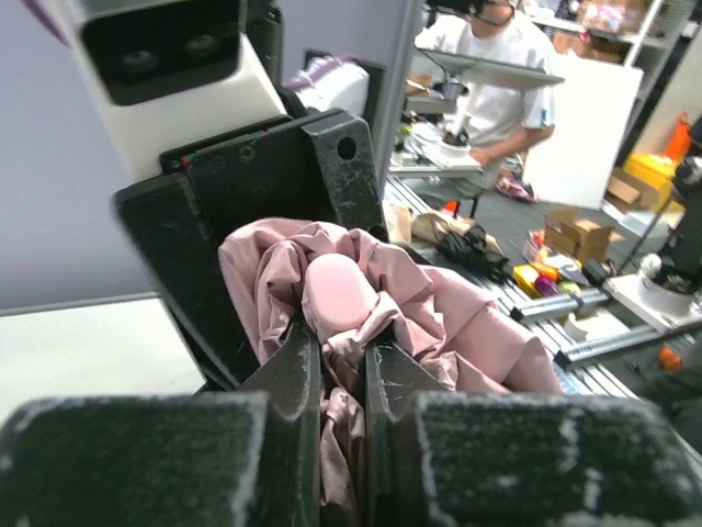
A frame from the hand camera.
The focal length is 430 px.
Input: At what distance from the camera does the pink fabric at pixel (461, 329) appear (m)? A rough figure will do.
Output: 0.14 m
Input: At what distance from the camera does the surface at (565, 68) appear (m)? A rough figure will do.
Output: 3.18 m
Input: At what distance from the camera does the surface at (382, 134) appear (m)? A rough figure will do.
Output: 0.78 m
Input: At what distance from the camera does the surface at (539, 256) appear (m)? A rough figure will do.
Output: 2.35 m
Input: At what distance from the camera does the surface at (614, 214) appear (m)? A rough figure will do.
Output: 3.38 m
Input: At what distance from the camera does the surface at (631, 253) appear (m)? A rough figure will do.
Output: 2.61 m
